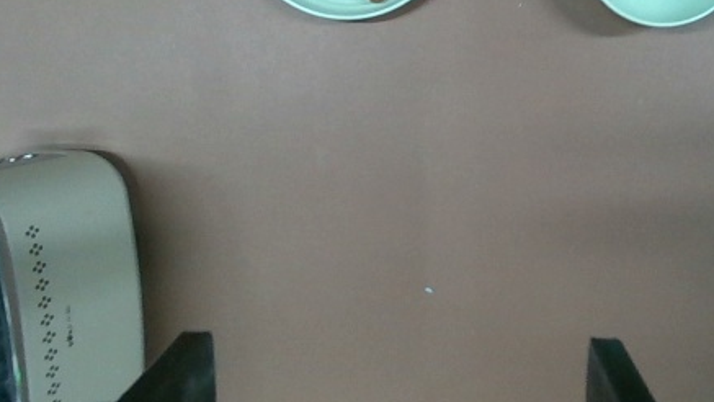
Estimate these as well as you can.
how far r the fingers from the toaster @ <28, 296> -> Around 402 millimeters, I'd say.
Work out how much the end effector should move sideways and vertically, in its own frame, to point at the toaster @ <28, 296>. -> Shift 283 millimeters to the left and 78 millimeters down.
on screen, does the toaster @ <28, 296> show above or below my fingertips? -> The toaster @ <28, 296> appears above the fingertips in the picture.
